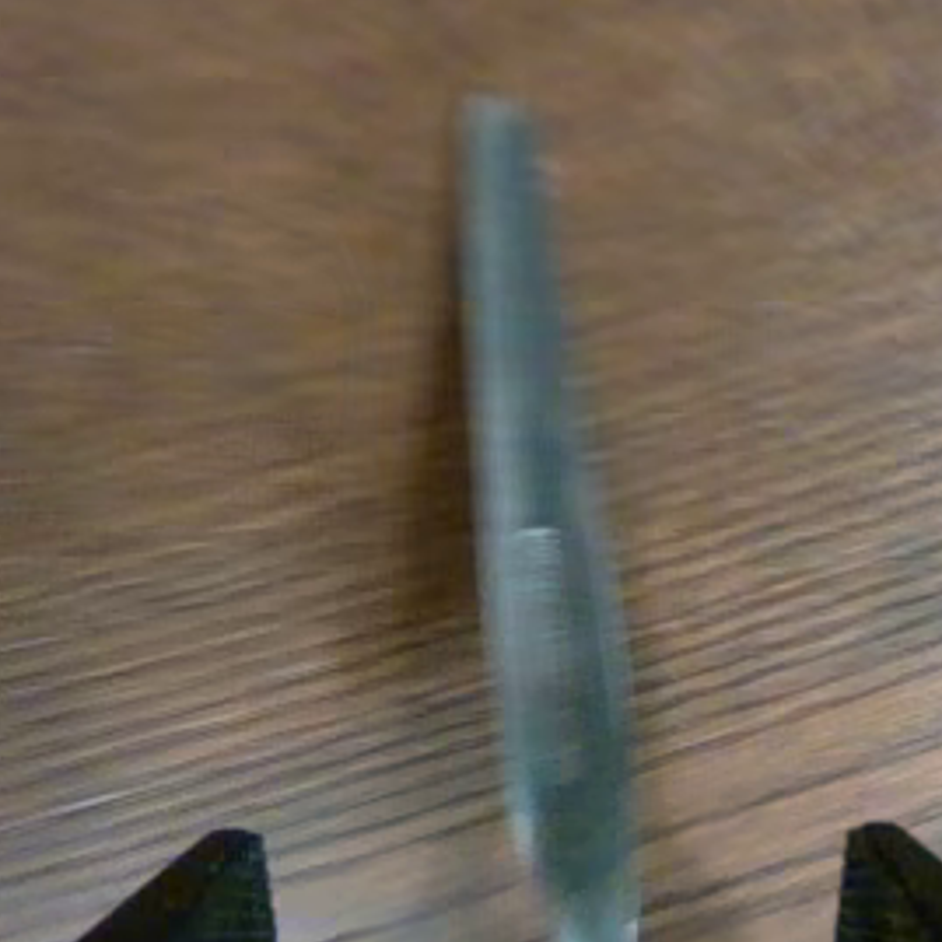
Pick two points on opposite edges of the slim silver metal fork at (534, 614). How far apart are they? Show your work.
Actual span ≈ 1.4 cm
Opposite edges: (483, 623), (617, 600)
Span in the image = sqrt((617 - 483)^2 + (623 - 600)^2) = 136 px
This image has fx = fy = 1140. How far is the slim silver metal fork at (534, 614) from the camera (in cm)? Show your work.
Distance from the camera = focal length * actual span / span in the image = 1140 * 1.4 / 136 = 11.7 cm
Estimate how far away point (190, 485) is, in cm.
11.2
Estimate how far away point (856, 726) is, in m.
0.12
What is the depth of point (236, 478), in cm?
11.2
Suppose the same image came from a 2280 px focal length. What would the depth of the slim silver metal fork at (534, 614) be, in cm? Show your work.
Distance from the camera = focal length * actual span / span in the image = 2280 * 1.4 / 136 = 23.5 cm
